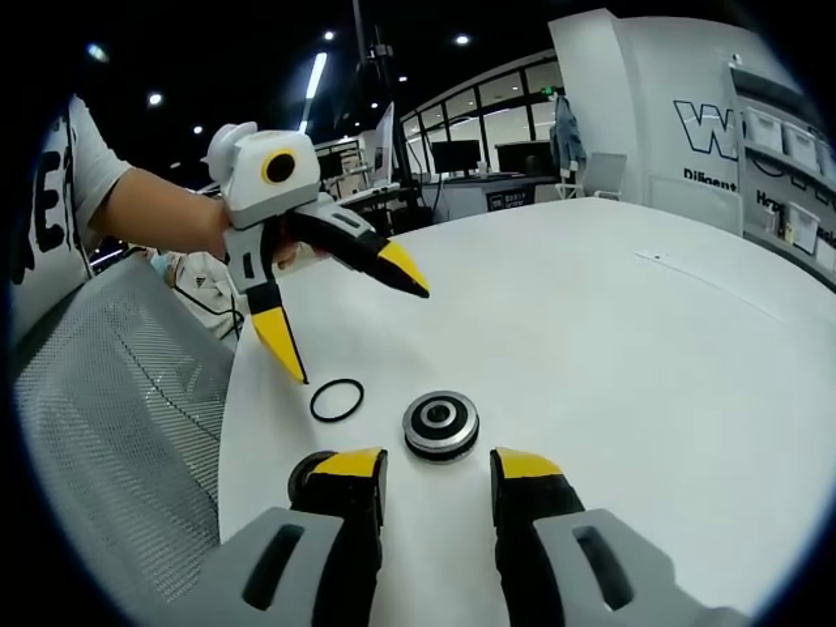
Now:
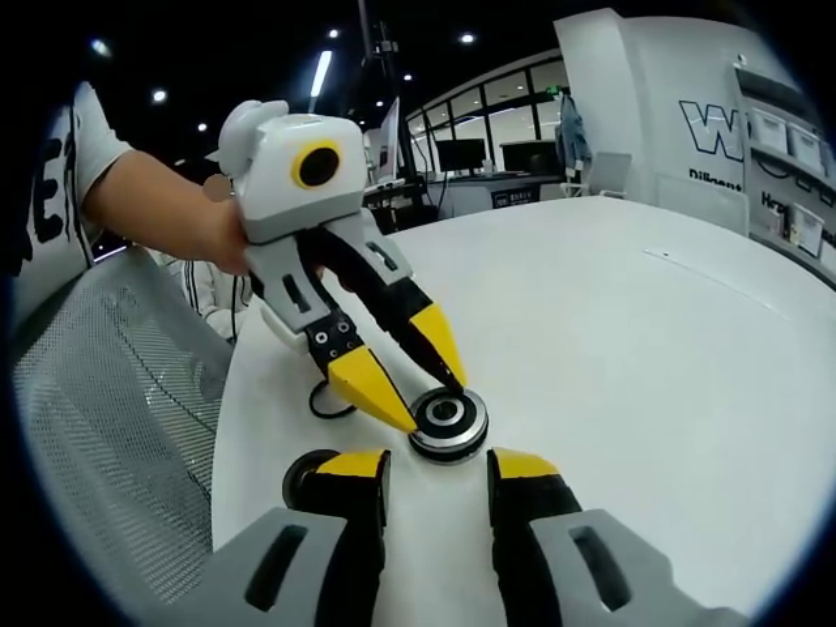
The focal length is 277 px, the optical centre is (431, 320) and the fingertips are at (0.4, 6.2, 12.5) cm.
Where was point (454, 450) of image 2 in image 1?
[448, 450]
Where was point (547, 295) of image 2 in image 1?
[539, 300]
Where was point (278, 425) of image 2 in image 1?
[282, 428]
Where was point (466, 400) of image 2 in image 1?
[458, 403]
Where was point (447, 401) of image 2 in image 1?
[440, 404]
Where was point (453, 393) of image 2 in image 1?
[446, 397]
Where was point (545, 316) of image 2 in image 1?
[536, 320]
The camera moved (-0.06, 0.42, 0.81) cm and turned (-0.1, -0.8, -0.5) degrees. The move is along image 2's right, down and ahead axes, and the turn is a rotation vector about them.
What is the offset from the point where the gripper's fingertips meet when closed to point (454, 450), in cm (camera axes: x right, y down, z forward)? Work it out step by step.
Match in image 1: (448, 450)
Lens distortion: small
Without the rotation = (448, 450) rotated by (0.1, 0.8, 0.5) degrees = (451, 450)
Disparity in x = 451 − 454 = -3 px, too small to triangulate
Estimated depth ≈ 12.3 cm
Right of the camera ≈ 1.1 cm
Down from the camera ≈ 6.3 cm
Offset = (right, down, depth) − fingertips = (1.1, 6.3, 12.3) − (0.4, 6.2, 12.5) = (0.7, 0.1, -0.2) cm
Would the fingertips close on that exact spot? yes
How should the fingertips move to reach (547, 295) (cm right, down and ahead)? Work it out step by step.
Match in image 1: (539, 300)
Lens distortion: small
Without the rotation = (539, 300) rotated by (0.1, 0.8, 0.5) degrees = (544, 300)
Disparity in y = 300 − 295 = 5 px, too small to triangulate
Estimated depth ≈ 25.9 cm
Right of the camera ≈ 11.6 cm
Down from the camera ≈ -2.5 cm
Offset = (right, down, depth) − fingertips = (11.6, -2.5, 25.9) − (0.4, 6.2, 12.5) = (11.2, -8.7, 13.4) cm
Would the fingertips close on that exact spot? no
